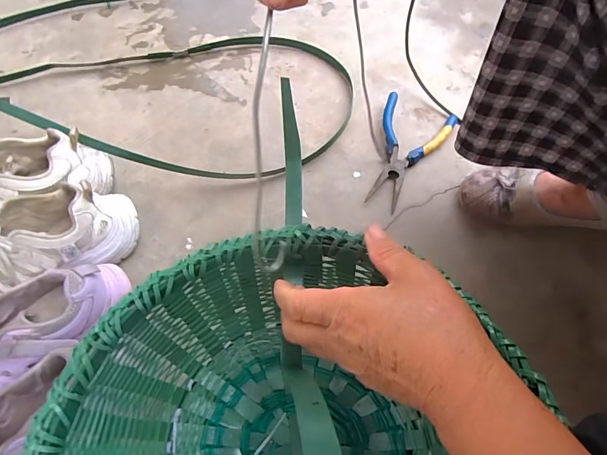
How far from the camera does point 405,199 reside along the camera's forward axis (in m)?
0.502

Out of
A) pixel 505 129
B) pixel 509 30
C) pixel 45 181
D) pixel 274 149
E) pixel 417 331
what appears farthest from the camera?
pixel 274 149

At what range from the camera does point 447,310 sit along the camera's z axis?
0.210m

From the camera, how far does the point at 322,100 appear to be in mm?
597

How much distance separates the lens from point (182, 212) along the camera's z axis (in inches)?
20.33

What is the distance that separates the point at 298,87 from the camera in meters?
0.608

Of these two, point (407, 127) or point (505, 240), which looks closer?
point (505, 240)

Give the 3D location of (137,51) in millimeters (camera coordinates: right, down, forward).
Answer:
(-291, -310, 673)

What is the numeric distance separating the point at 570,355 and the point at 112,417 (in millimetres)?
446

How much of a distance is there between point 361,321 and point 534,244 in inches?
13.85

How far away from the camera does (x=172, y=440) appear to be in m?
0.357

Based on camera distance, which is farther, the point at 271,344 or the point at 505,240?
the point at 505,240

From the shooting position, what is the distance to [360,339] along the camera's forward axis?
0.219 m

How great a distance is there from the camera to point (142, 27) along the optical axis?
70.2cm

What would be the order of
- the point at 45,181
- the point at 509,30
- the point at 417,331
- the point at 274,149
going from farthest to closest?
1. the point at 274,149
2. the point at 45,181
3. the point at 509,30
4. the point at 417,331

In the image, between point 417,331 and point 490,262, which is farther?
point 490,262

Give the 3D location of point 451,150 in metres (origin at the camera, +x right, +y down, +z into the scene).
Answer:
(0.208, -0.107, 0.537)

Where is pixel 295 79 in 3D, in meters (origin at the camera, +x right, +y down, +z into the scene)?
(-0.013, -0.238, 0.613)

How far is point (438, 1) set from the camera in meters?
0.687

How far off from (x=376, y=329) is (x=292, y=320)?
62 mm

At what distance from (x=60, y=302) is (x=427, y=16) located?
2.354 feet

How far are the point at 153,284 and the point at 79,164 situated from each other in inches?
11.12

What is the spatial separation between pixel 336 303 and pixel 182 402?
0.233 metres
